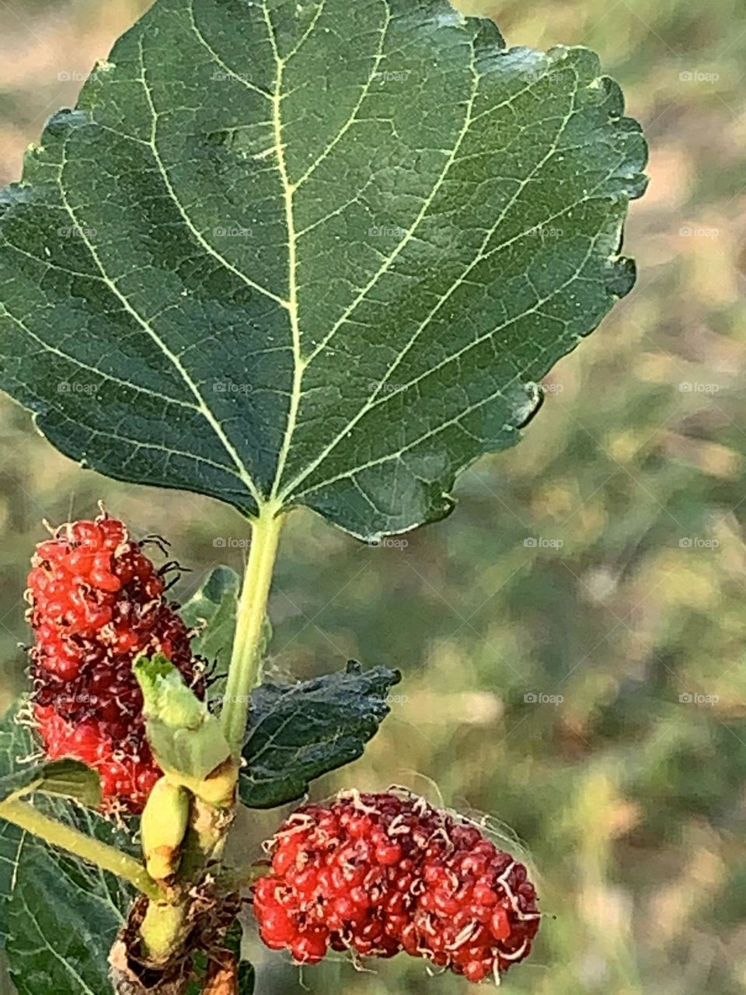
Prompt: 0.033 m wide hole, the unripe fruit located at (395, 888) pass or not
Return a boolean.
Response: true

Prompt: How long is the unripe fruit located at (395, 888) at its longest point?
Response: I make the unripe fruit located at (395, 888) about 0.024 m.

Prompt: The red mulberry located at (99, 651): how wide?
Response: I'd put it at 0.014 m.

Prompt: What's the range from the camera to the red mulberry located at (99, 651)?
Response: Its depth is about 0.185 m.

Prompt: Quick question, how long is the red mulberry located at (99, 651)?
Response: It comes to about 0.025 m.

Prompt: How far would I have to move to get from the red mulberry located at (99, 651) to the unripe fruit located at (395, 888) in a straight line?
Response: Around 0.033 m, point to point.

